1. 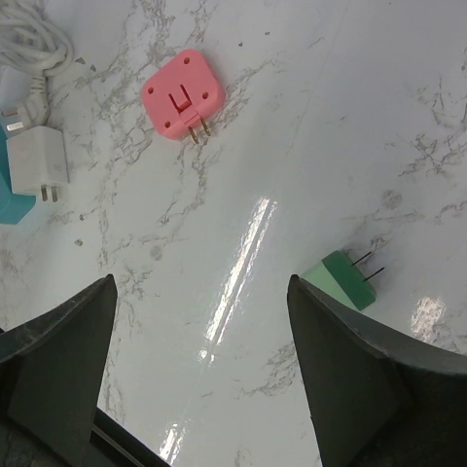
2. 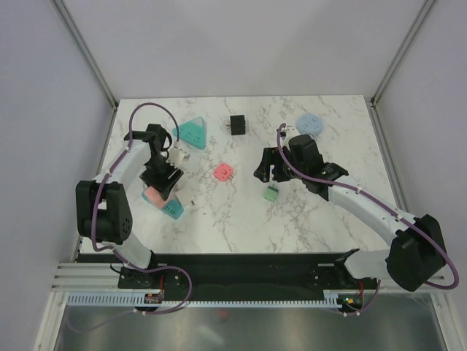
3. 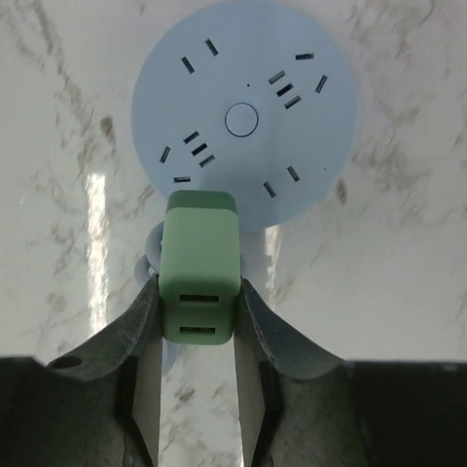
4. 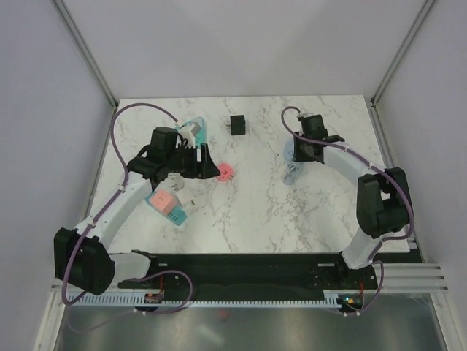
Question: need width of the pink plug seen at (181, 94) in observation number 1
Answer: Something like 6.6cm.

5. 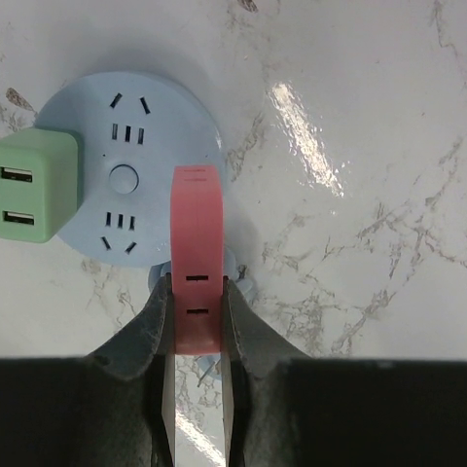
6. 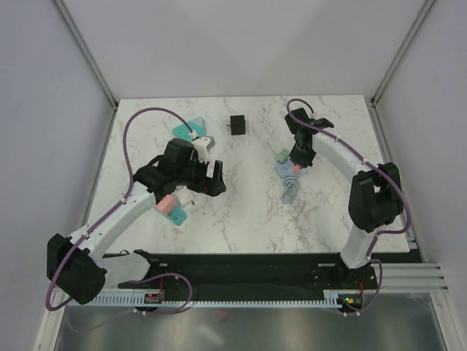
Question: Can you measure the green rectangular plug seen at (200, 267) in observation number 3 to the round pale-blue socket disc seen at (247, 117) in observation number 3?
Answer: Close to 9.1cm.

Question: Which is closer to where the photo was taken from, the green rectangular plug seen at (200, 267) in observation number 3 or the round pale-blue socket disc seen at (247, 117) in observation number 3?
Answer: The green rectangular plug is nearer the lens.

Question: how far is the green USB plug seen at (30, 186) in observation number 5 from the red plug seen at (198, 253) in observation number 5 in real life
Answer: Roughly 7.4cm.

